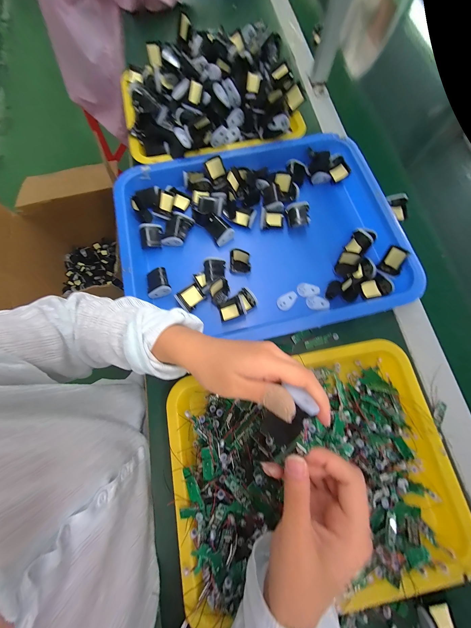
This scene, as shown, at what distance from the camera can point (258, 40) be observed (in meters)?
0.38

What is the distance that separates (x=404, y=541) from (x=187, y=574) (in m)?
0.24

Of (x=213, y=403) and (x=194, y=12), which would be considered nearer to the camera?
(x=213, y=403)

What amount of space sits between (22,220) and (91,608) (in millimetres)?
1103

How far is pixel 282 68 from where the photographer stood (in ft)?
1.23

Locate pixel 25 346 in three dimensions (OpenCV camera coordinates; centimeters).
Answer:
(-20.0, 3.0, 20.5)

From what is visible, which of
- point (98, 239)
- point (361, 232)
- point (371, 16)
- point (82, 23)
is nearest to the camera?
point (361, 232)

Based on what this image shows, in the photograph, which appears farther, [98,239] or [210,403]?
[98,239]

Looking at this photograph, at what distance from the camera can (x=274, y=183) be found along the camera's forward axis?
0.37 metres

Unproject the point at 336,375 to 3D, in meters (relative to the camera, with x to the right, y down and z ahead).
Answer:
(0.147, 0.088, 0.314)

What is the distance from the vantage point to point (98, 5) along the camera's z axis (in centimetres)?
56.4

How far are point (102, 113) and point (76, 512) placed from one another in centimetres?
114.5

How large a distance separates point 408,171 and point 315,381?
109.5 centimetres

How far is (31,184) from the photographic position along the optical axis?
0.88 meters

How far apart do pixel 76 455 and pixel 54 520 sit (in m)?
0.05

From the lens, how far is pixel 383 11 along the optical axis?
1.23 meters

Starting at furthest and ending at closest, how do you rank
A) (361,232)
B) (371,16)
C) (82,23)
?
(371,16)
(82,23)
(361,232)

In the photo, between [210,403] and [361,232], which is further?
[361,232]

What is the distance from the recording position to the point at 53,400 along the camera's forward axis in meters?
0.22

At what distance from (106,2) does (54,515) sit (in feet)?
3.45

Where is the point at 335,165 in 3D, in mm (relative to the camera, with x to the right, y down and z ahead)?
(188, -281, 402)

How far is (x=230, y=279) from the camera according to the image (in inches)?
14.12

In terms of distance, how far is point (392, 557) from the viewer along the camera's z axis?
8.97 inches
